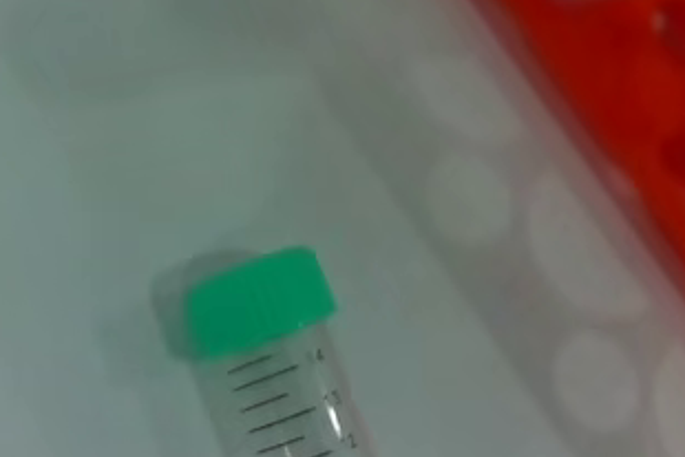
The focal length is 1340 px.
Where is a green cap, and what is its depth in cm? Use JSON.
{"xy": [266, 296], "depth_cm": 18.2}
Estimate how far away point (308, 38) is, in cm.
21.7
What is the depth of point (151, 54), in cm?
20.5
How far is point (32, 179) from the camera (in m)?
0.190
